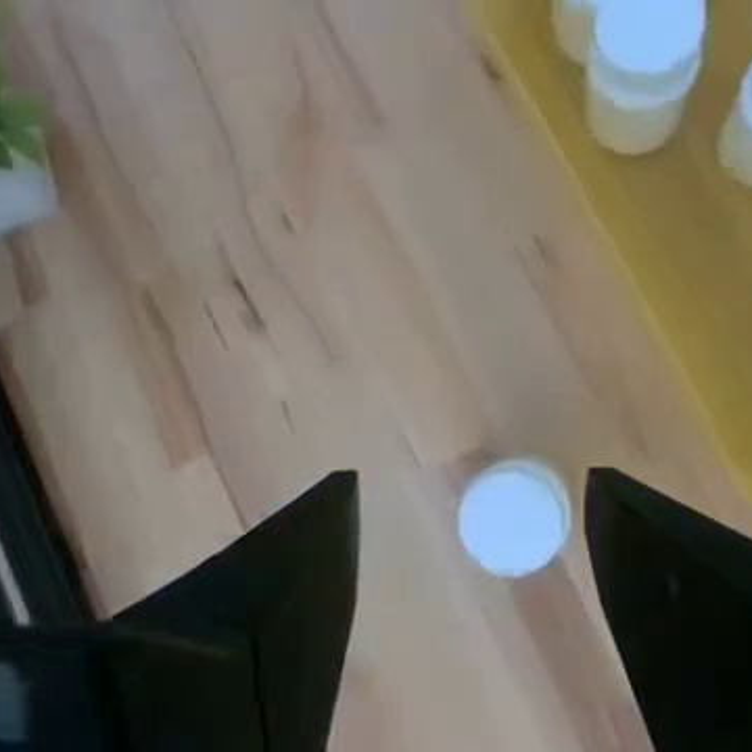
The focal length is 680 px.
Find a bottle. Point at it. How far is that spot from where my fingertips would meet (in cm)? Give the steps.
Where the fingertips would meet: at (481, 501), depth ≈ 11.0 cm
Bottle: at (512, 519), depth ≈ 22.9 cm
Ahead = object depth - fingertip depth = 22.9 - 11.0 = 11.9 cm
Right of the fingertips ≈ 2.2 cm
Down from the fingertips ≈ 2.7 cm
Straight-line distance = sqrt(ahead^2 + right^2 + down^2) = sqrt(11.9^2 + 2.2^2 + 2.7^2) = 12.4 cm
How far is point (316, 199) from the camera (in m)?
0.324
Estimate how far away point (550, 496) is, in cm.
22.6
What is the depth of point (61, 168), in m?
0.358
